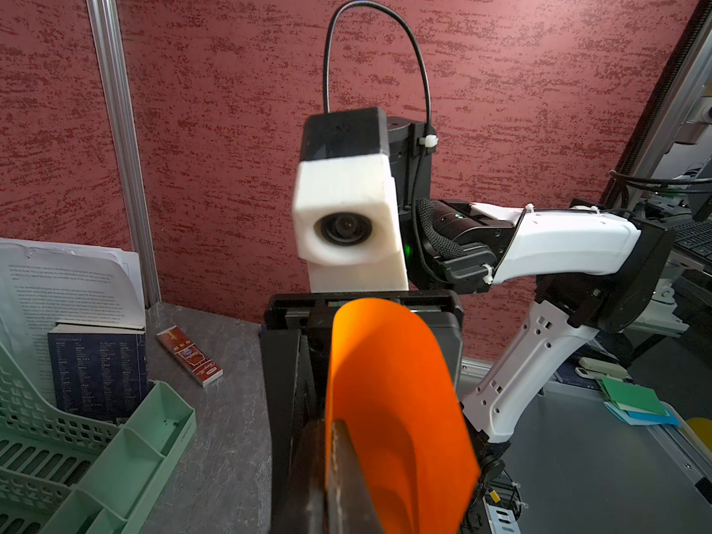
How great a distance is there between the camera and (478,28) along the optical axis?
537 mm

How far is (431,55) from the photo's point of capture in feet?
1.818

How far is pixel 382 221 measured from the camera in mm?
96

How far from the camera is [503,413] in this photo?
439 mm

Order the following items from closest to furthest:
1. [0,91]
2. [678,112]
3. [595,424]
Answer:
1. [0,91]
2. [678,112]
3. [595,424]

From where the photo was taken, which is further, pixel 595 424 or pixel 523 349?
pixel 595 424

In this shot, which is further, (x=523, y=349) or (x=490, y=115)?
(x=490, y=115)

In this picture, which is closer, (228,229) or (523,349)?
(523,349)

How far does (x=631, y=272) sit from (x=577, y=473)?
454 mm

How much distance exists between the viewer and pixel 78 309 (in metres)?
0.424

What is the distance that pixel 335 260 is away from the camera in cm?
10.8

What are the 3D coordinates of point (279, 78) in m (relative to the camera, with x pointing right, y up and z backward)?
(-0.152, 0.347, -0.576)

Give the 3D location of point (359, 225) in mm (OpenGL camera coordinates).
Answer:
(1, 13, -100)

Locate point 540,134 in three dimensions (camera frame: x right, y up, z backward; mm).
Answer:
(344, 234, -603)

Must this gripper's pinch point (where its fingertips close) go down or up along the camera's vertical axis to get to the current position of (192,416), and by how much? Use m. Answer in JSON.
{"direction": "down", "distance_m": 0.195}

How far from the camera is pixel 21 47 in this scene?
0.408 m

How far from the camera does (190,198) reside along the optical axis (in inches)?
26.97

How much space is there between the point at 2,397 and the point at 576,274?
819 millimetres

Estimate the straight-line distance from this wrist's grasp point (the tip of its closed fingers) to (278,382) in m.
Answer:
0.042

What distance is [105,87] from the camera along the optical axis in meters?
0.558

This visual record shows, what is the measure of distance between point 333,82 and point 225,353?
0.595 meters

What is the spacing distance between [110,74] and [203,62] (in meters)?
0.192

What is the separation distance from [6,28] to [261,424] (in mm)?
711

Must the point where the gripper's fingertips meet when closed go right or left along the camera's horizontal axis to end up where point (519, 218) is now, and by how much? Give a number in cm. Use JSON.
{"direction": "right", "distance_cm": 15.7}

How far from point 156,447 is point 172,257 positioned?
444mm

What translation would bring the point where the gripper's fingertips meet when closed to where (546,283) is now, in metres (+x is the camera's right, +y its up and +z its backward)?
(0.251, 0.030, -0.318)

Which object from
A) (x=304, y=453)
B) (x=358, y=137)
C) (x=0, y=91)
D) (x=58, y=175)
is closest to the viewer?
(x=304, y=453)
